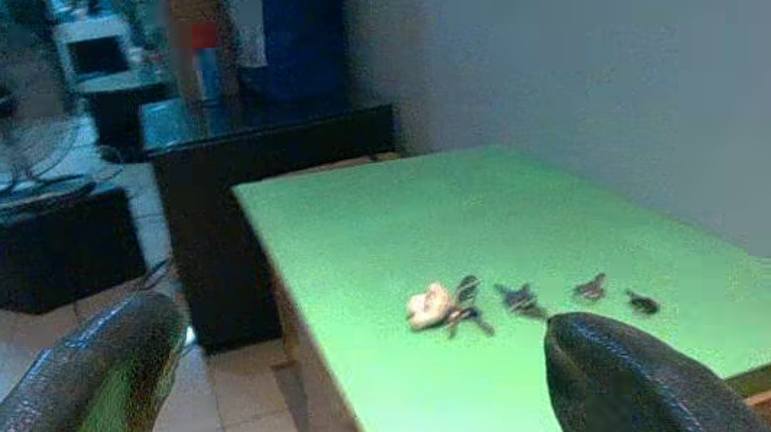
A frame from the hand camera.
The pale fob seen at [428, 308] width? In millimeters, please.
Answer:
44 millimeters
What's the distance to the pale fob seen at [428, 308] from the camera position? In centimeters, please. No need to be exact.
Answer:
52 centimeters
